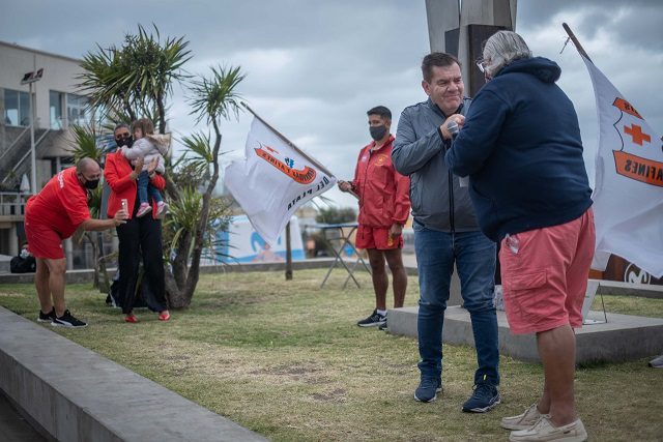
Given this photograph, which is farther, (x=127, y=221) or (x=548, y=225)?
(x=127, y=221)

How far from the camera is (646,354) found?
588cm

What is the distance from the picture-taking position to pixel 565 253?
376 cm

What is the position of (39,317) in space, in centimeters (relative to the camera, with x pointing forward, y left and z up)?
(838, 276, -91)

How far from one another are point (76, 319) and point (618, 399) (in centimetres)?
528

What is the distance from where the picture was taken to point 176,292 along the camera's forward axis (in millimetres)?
9602

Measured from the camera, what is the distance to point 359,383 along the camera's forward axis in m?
5.34

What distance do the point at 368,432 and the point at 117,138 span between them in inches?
210

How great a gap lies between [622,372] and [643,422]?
52.0 inches

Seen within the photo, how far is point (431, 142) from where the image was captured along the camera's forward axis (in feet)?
15.1

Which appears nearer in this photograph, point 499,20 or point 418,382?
point 418,382

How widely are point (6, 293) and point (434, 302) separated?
26.1 feet

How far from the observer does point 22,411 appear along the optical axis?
575 centimetres

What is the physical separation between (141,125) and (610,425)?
18.9 feet

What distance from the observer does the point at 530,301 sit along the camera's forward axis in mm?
3756

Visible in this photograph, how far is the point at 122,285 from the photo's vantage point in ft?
28.3

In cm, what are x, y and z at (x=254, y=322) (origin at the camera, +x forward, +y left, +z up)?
(847, 74, -97)

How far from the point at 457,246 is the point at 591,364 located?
1438 mm

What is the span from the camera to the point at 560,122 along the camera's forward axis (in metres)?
3.83

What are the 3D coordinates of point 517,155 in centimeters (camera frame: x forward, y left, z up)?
(382, -80, 28)

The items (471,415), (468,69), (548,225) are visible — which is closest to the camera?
(548,225)

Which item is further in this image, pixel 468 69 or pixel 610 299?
pixel 610 299

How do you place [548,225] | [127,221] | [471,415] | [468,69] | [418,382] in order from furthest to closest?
1. [127,221]
2. [468,69]
3. [418,382]
4. [471,415]
5. [548,225]
